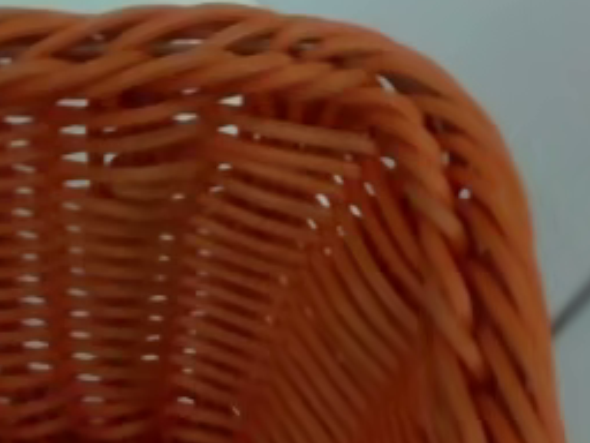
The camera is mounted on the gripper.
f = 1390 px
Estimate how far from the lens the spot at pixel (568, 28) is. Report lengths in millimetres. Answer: 313 mm.
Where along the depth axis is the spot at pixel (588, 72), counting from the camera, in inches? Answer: 12.1 in.
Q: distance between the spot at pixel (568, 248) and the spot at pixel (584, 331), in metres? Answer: 0.018 m.
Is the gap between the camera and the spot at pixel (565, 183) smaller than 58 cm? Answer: Yes.
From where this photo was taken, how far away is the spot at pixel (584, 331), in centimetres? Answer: 31.1 cm.
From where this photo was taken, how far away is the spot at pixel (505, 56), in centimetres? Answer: 32.9 cm.
